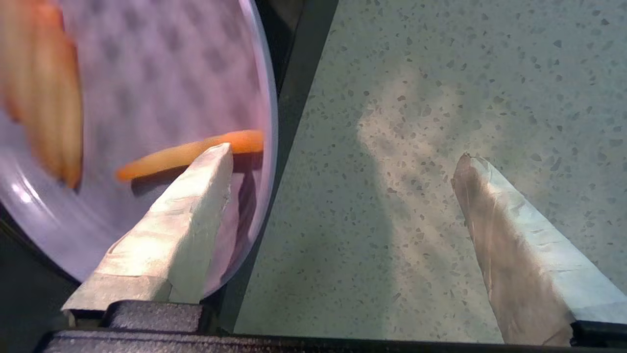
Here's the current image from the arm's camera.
* **point 284,277 observed depth:** 22.2 centimetres
* **distance between point 397,79 and point 284,277:** 15.0 centimetres
* **estimated 3D distance, point 573,72 to point 66,46:** 24.8 centimetres
* **measured depth of point 66,46:** 16.9 centimetres
* **distance point 565,24 to point 356,137:** 10.1 centimetres
